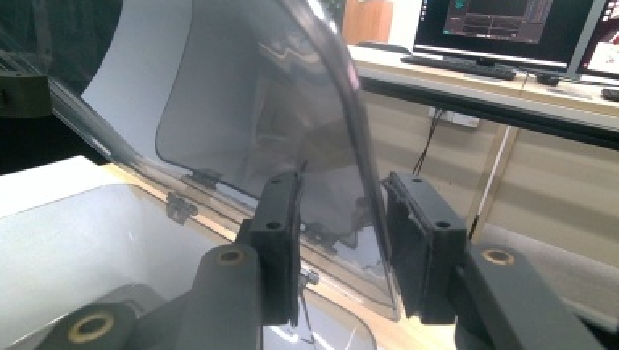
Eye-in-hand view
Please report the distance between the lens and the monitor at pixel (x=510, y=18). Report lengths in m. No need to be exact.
Around 1.32 metres.
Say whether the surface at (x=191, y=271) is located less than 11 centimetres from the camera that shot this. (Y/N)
N
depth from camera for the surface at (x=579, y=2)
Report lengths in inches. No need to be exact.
Close to 47 inches.
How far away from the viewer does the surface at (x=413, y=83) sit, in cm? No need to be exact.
Looks like 98 centimetres.
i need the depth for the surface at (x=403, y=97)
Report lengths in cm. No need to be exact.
I'd estimate 94 centimetres.
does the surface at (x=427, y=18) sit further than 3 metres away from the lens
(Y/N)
N
